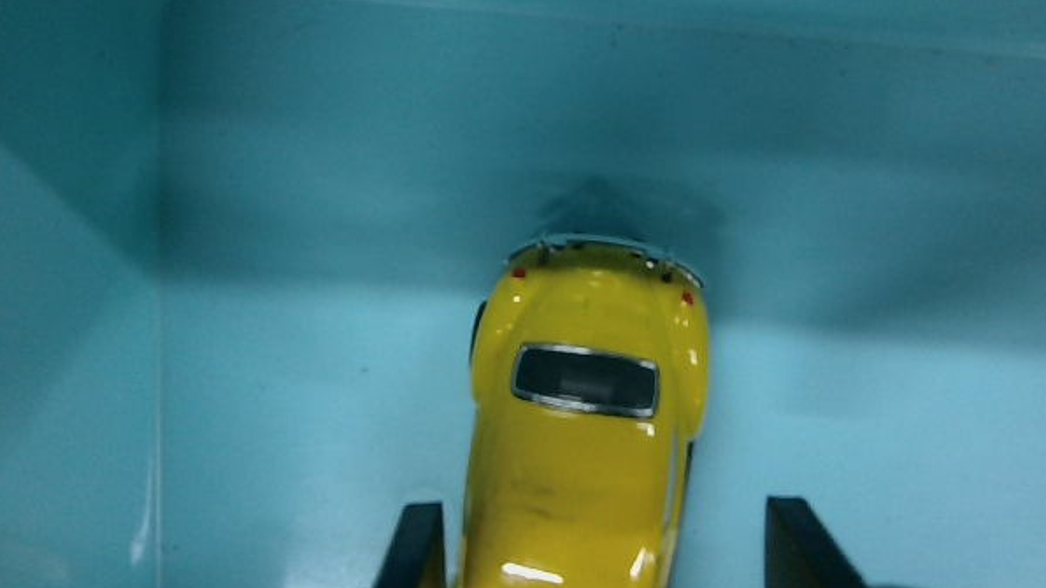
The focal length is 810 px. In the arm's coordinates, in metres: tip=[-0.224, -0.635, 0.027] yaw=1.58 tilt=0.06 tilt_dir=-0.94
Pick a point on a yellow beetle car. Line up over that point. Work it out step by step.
Yellow beetle car: pixel (585, 492)
Where the gripper would land: (604, 545)
Offset right in the picture ≈ -0.004 m
Offset up in the picture ≈ 0.017 m
Picture right, in the arm's axes = (cos(yaw), sin(yaw)) = (cos(1.58), sin(1.58)) = (-0.009, 1.000)
Picture up, in the arm's axes = (-sin(yaw), cos(yaw)) = (-1.000, -0.009)
Move = offset right × picture right + offset up × picture up = -0.004 × (-0.009, 1.000) + 0.017 × (-1.000, -0.009) = (-0.017, -0.004) m
Goal = tip + move = (-0.224, -0.635) + (-0.017, -0.004) = (-0.241, -0.639) m
Distance to move = √((-0.017)² + (-0.004)²) = 0.017 m
Lined up before the move (within 0.02 m)? 0.017 < 0.02, so yes
